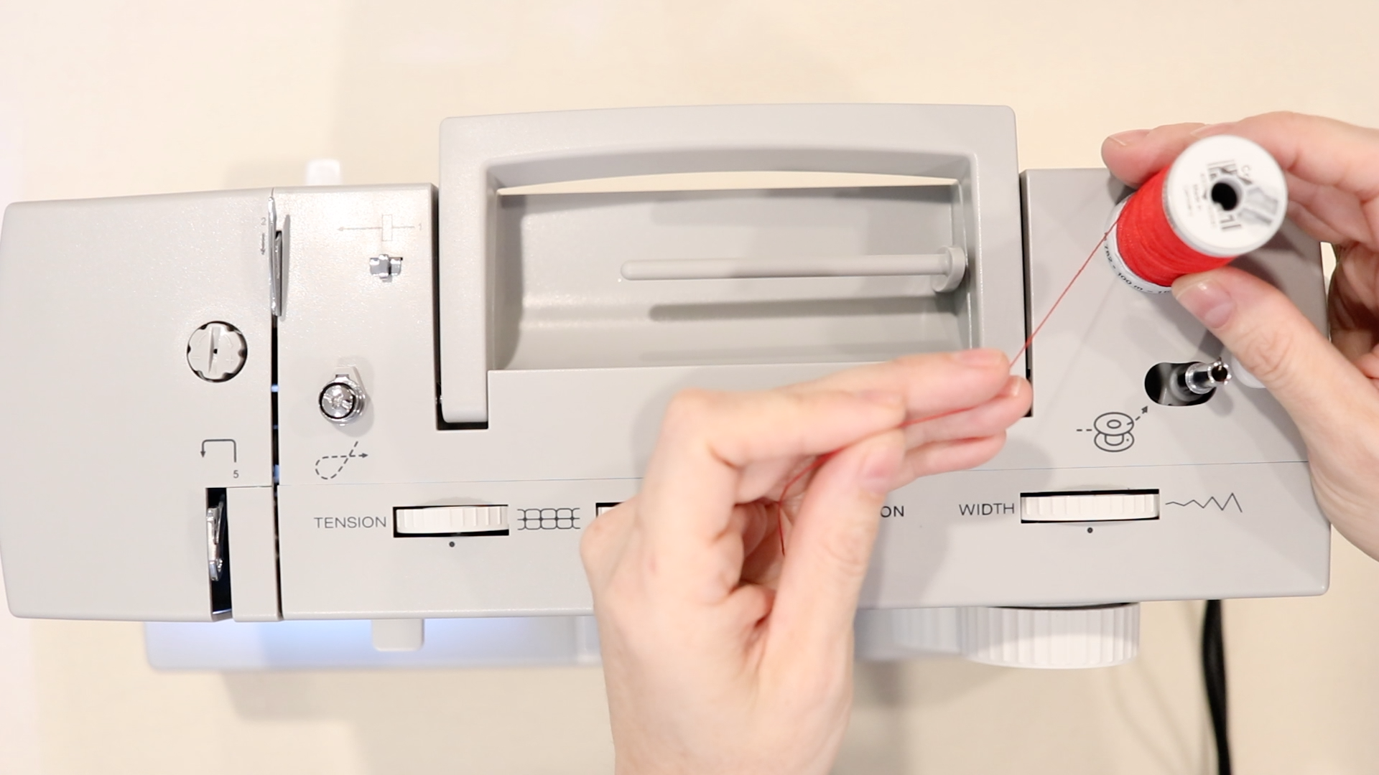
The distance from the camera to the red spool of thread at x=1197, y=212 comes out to twenty-four centimetres.
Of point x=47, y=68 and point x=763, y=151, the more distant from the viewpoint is point x=47, y=68.
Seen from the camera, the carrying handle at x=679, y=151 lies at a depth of twenty-nine centimetres.
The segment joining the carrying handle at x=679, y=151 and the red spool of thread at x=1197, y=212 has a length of fourteen centimetres.
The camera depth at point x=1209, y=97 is forty-one centimetres.
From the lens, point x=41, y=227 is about twenty-nine centimetres away.
